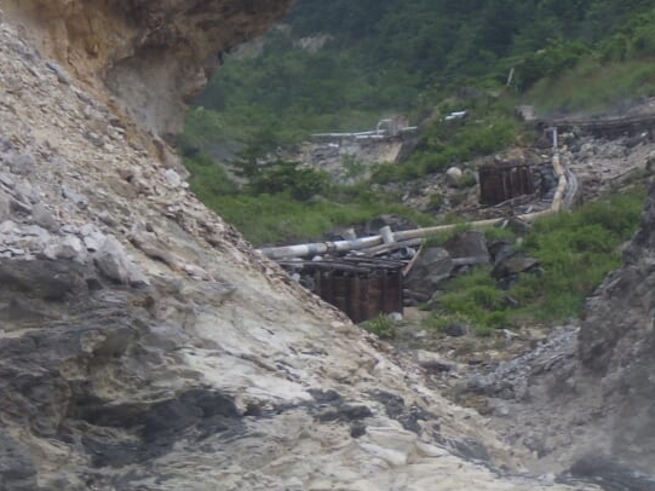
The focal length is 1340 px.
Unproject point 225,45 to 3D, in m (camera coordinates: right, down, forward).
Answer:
(-1.15, -2.29, 15.61)

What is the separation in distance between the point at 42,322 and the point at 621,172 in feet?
57.4

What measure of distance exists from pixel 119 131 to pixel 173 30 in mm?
2932

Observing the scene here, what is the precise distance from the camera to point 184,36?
1487 centimetres

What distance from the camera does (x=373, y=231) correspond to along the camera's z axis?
22.8 m

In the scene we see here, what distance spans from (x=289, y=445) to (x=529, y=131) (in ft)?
69.7

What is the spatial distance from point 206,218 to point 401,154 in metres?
20.8

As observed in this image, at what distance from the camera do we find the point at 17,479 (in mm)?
7092

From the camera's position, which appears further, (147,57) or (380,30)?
(380,30)

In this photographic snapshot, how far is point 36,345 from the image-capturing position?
7765 millimetres

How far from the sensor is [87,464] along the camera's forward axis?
7.89m

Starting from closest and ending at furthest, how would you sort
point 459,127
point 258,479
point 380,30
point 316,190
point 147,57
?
point 258,479 → point 147,57 → point 316,190 → point 459,127 → point 380,30

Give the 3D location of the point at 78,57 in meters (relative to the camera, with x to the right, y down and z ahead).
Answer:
(-2.40, -1.82, 13.31)

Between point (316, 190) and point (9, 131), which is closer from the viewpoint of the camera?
point (9, 131)

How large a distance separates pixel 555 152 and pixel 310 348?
17.3 metres

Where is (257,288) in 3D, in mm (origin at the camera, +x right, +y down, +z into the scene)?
(-535, 331, 10339)

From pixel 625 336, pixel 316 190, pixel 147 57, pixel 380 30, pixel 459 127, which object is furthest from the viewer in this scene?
pixel 380 30

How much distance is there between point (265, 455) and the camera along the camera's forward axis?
8.26 metres

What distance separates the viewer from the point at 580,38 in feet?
115

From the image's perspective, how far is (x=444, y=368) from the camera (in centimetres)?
1491

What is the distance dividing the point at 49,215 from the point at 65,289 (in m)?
0.84

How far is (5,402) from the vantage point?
7.60 m

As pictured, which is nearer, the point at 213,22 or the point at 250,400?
the point at 250,400
